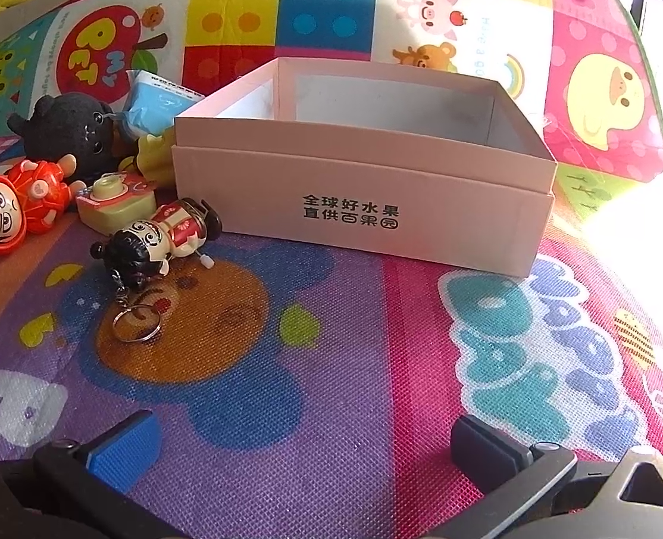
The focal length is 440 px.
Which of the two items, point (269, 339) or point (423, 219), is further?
point (423, 219)

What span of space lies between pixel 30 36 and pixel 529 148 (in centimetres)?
58.1

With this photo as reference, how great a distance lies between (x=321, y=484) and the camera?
0.133 metres

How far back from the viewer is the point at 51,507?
0.220ft

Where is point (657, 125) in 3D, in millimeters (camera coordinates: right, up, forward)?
(414, 193, 429)

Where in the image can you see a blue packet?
[156, 101]

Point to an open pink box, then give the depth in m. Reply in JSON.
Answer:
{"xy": [358, 196], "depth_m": 0.223}

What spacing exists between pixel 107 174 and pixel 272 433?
21.5 centimetres

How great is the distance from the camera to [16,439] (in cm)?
13.0

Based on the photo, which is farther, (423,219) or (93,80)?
(93,80)

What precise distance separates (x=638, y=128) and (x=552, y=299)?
1.292 ft

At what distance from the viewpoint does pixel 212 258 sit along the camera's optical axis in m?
0.228

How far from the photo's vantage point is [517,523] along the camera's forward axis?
2.43 inches

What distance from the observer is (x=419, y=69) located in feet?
1.176

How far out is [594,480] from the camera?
0.073 metres

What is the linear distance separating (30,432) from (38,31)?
0.536m

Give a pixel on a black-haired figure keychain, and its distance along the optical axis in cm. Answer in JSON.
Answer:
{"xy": [156, 243], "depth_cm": 19.9}

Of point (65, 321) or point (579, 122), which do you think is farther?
point (579, 122)

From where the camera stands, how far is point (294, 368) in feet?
0.566

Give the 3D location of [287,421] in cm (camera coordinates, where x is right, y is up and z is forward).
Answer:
(-1.6, -5.4, 15.2)
